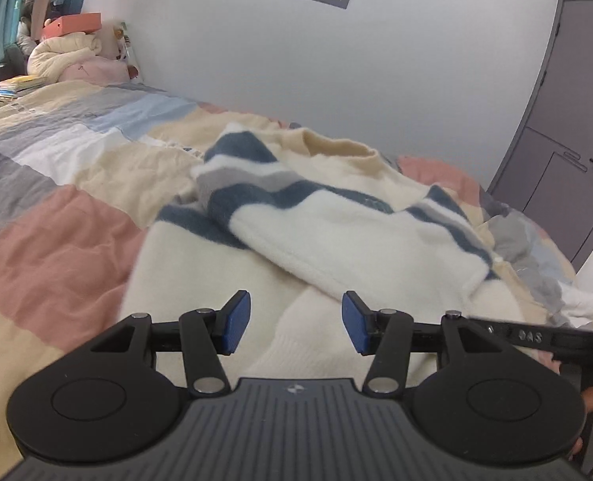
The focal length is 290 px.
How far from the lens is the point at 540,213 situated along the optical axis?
1281mm

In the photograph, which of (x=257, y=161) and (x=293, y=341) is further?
(x=257, y=161)

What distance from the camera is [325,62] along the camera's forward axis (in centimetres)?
127.7

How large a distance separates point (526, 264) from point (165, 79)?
189.6cm

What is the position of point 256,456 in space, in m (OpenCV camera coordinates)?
(-0.007, 0.039, 0.041)

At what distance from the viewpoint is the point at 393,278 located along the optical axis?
0.28m

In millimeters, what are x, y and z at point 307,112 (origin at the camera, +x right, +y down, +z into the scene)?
(57, -670, 1441)

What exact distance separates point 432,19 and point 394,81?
426mm

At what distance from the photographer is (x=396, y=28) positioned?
1.10 metres

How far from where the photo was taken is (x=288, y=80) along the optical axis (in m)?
1.36

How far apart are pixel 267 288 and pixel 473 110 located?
1.57 m

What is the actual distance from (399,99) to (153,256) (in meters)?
1.45

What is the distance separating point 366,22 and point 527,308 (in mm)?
1408

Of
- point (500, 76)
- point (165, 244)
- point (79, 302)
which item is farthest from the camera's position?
point (500, 76)

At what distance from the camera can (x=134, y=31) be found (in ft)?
4.14

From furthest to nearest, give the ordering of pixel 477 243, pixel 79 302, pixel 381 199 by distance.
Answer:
1. pixel 381 199
2. pixel 477 243
3. pixel 79 302

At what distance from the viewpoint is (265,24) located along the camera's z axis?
1.20 m

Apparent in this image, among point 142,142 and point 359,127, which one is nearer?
point 142,142

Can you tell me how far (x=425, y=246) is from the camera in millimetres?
337

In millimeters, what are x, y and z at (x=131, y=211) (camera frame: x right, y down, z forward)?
(-197, -33, 310)

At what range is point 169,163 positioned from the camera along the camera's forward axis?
42.8 cm

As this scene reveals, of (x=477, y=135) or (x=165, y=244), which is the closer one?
(x=165, y=244)

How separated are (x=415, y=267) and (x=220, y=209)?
21.9 cm
